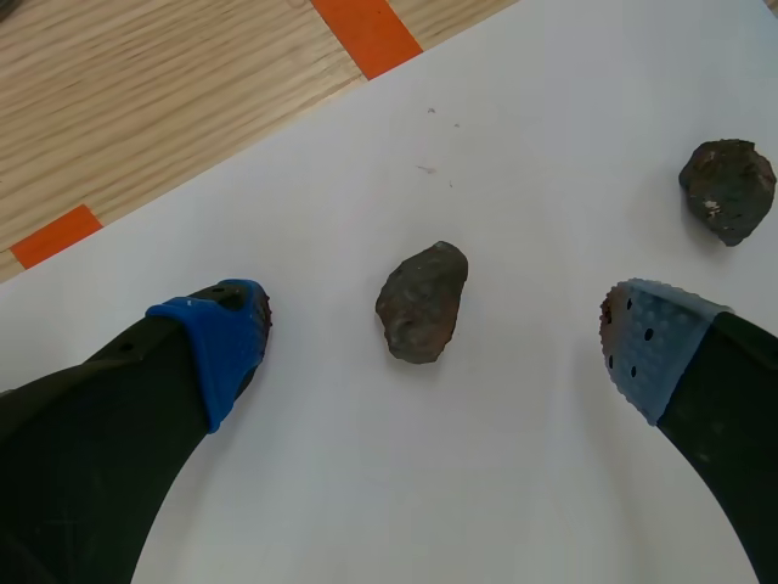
Q1. how far is the dark mineral from the camera along each axis (x right, y up, z forward)? give three numbers in cm.
A1. (0.6, -0.1, 10.7)

